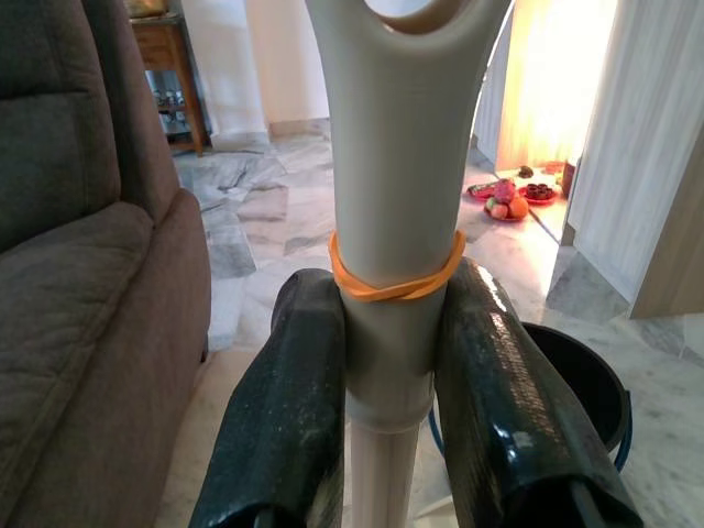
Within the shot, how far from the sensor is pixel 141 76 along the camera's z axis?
0.850m

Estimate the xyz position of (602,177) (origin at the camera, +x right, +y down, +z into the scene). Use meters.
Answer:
(0.700, -0.245, 1.276)

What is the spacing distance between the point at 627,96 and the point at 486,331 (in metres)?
1.328

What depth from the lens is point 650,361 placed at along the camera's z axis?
1.077 meters

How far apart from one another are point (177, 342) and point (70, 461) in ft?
1.197

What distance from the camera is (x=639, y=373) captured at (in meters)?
1.046

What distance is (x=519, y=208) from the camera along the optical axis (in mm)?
1658

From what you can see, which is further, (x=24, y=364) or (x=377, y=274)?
(x=24, y=364)

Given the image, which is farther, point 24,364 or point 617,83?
point 617,83

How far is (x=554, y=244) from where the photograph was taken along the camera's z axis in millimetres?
1537

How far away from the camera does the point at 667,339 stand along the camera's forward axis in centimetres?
113.5

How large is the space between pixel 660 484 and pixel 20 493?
991 millimetres

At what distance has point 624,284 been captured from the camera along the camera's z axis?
1248mm

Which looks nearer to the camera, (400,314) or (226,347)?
(400,314)

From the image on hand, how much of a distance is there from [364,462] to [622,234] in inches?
51.80

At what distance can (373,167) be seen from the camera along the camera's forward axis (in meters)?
0.063

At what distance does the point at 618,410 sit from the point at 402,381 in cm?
74.2

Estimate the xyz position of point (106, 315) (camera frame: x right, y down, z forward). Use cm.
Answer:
(-32.3, 6.6, 57.8)

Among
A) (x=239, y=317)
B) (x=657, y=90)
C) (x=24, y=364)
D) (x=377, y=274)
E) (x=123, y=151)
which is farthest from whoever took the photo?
(x=239, y=317)

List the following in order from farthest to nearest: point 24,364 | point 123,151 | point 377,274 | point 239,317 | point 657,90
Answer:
point 239,317, point 657,90, point 123,151, point 24,364, point 377,274

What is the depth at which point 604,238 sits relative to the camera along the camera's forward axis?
4.247 feet

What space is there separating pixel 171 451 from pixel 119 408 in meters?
0.248

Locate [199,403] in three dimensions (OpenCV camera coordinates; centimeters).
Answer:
(-36.9, 32.8, 105.7)
